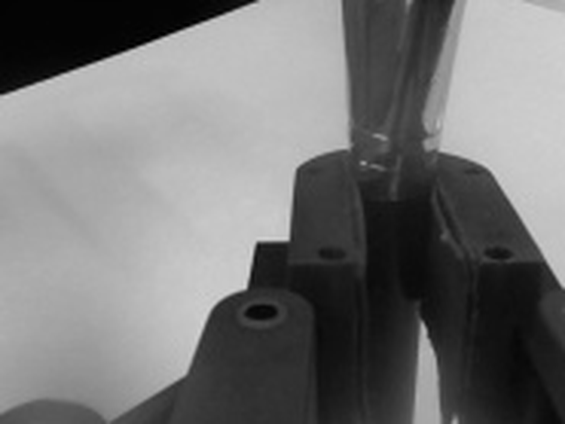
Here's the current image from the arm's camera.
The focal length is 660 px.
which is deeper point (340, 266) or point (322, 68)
Between point (340, 266) and point (322, 68), the one lying at greater depth is point (322, 68).
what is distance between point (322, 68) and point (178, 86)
In the real scene, point (322, 68) and point (178, 86) are separated by 106 mm, point to point.
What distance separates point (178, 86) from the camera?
Along the camera's viewing axis, point (178, 86) is 484 mm out.
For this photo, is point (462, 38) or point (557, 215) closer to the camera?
Comparing point (462, 38) with point (557, 215), the nearer to the camera is point (557, 215).
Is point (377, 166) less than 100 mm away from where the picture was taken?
yes
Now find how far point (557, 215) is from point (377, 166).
Between point (377, 166) and point (557, 215), the distance is 250 mm.
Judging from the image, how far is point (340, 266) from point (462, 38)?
The segment joining point (340, 266) and point (462, 38) has a length of 430 mm.
